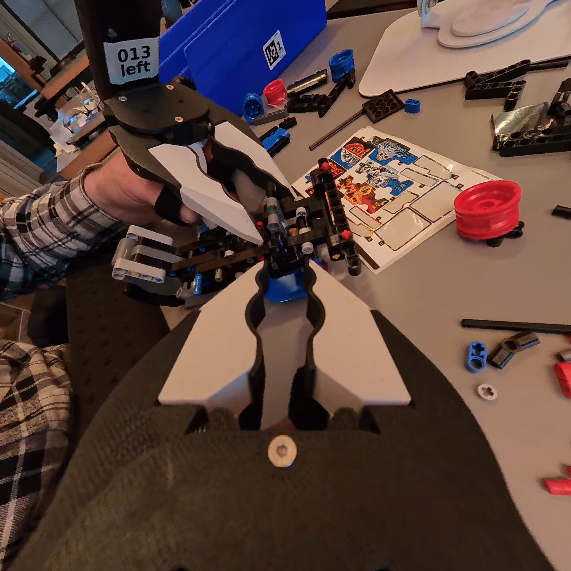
Operator: How much more distant than pixel (418, 54) is pixel (322, 26)?
Robot: Looks like 14.3 centimetres.
Operator: Tell me the distance between the camera and pixel (99, 206).
Robot: 25.0 centimetres from the camera.
Operator: Let me know the depth of pixel (273, 381).
Robot: Pixel (273, 381) sits about 16.7 centimetres away.
Operator: From where the camera sits, does pixel (127, 305) lie nearer than pixel (562, 467)? (yes/no)
Robot: no
Operator: Tell me the distance between the camera and pixel (457, 372).
Robot: Somewhere near 12.9 centimetres.
